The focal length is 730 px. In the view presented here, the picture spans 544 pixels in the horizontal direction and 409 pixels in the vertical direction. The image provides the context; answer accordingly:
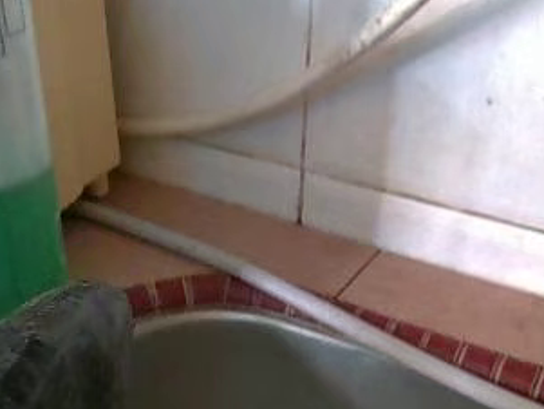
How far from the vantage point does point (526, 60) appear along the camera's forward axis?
0.357 metres

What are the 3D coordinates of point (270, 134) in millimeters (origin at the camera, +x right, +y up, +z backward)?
(-1, 42, -451)

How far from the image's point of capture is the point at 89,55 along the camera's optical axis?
0.437 meters

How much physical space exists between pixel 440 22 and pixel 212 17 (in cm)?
14.0

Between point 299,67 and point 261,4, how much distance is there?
41mm

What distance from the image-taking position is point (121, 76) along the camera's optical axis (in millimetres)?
490

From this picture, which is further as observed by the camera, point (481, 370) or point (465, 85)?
point (465, 85)

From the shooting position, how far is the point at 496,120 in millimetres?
376

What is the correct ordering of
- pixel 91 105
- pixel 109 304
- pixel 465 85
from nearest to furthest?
pixel 109 304 → pixel 465 85 → pixel 91 105

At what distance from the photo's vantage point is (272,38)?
0.427 m

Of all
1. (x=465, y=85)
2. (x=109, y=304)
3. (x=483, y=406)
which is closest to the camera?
(x=109, y=304)

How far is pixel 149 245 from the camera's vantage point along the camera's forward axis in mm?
437

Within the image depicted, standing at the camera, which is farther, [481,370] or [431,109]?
[431,109]

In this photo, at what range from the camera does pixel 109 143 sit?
0.470 metres

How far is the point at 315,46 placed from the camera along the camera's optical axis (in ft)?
1.360

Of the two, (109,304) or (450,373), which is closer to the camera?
(109,304)

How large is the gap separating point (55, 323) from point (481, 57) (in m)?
0.328

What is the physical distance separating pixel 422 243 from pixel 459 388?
11.0 centimetres

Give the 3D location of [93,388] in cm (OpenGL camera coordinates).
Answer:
(-2.1, -2.1, -8.2)

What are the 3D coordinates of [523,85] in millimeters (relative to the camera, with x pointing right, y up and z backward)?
(126, 59, -363)

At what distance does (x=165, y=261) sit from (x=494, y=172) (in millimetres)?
192

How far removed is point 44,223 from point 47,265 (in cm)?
2.2

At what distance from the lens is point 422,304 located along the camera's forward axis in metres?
0.388
